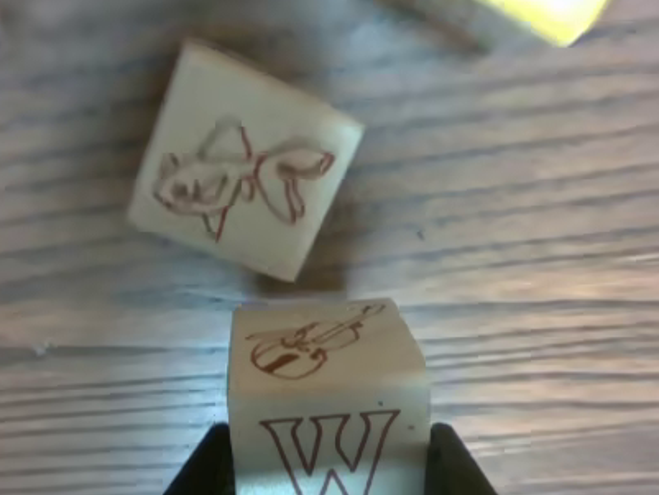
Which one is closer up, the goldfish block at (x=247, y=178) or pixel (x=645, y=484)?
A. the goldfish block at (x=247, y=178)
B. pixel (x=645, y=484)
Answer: A
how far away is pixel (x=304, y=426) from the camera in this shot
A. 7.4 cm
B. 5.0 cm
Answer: A
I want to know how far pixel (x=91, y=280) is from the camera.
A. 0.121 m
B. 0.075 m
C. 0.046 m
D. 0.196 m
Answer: A
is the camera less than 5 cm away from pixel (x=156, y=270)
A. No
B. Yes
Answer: A
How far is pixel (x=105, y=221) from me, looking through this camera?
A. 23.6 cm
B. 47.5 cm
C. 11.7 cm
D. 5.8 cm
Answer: C
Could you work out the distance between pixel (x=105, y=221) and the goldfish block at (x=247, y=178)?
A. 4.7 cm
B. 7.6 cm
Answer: A
